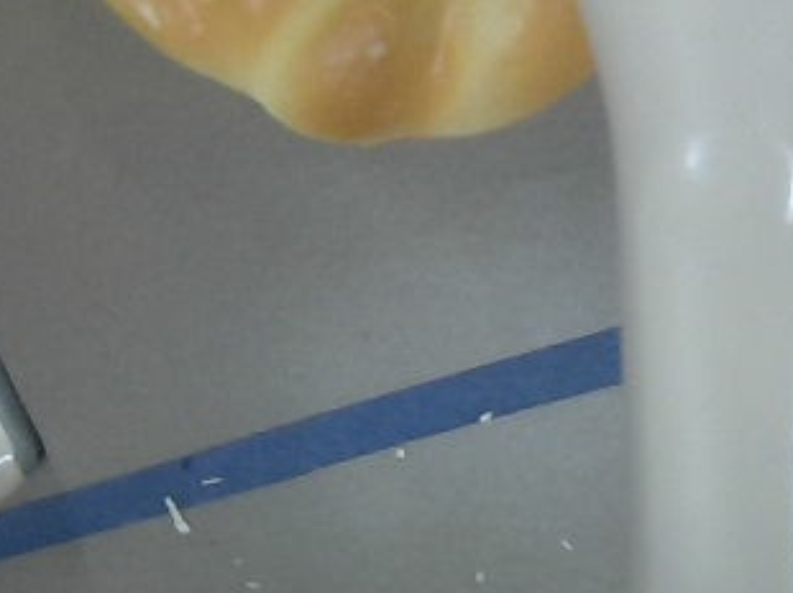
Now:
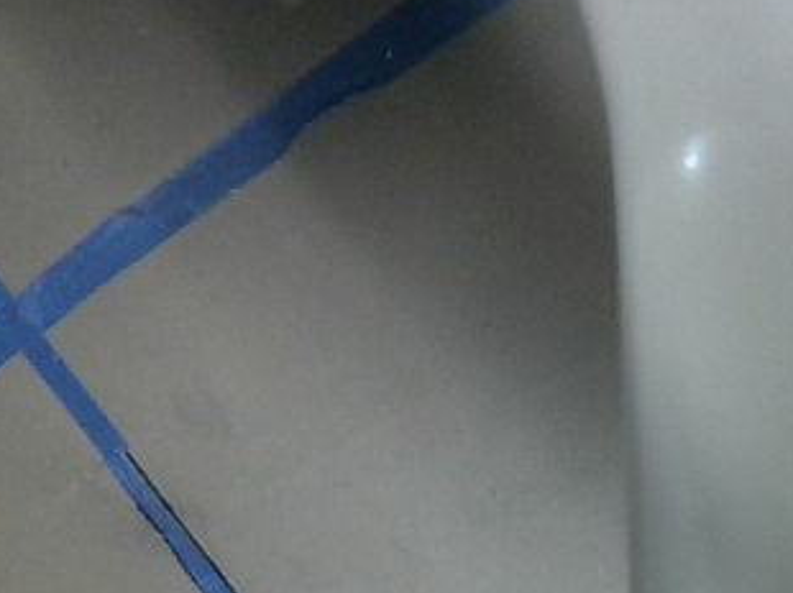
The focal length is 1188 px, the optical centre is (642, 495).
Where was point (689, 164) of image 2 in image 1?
moved
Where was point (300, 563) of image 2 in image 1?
out of view
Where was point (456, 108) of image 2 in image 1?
out of view
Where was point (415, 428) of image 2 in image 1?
out of view
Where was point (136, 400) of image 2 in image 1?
out of view
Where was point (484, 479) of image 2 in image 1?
out of view
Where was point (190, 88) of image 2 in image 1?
out of view
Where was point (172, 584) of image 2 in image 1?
out of view
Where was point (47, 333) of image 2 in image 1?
out of view
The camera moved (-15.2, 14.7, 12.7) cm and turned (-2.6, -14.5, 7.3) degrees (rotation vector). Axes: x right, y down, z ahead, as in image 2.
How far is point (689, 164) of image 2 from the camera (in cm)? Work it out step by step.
Same point in image 1: it moved, so can't triangulate
Depth ≈ 11.5 cm
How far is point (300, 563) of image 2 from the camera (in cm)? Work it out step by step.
Same point in image 1: out of view, so can't triangulate
Depth ≈ 28.8 cm
